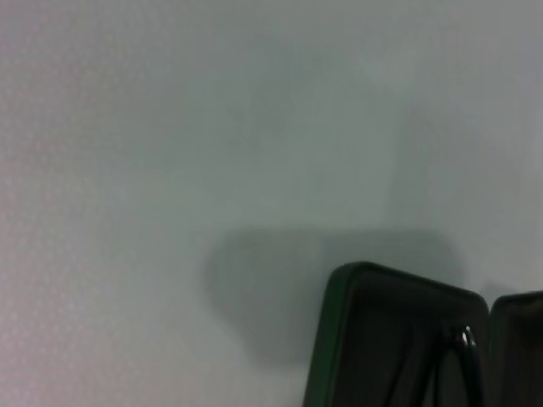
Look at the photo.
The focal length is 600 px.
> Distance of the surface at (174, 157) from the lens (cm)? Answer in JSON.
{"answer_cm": 20.4}
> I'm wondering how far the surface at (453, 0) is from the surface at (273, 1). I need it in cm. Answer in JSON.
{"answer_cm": 9.0}
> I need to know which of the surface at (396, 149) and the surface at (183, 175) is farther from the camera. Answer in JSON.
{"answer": "surface at (396, 149)"}
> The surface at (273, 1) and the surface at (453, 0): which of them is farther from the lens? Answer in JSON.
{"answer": "surface at (453, 0)"}
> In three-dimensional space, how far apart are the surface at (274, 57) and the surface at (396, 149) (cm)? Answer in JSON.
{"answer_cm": 6.2}
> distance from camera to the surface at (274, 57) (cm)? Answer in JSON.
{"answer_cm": 22.6}
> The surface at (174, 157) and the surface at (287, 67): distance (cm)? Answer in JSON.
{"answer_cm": 5.8}
